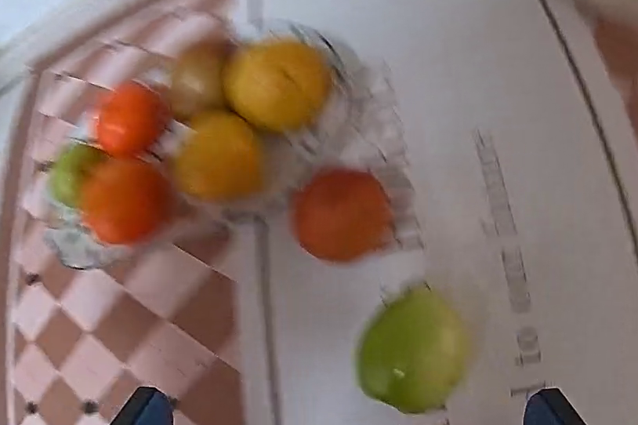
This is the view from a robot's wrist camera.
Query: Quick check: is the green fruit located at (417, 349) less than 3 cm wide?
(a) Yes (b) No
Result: (b)
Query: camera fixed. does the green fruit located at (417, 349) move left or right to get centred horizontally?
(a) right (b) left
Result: (b)
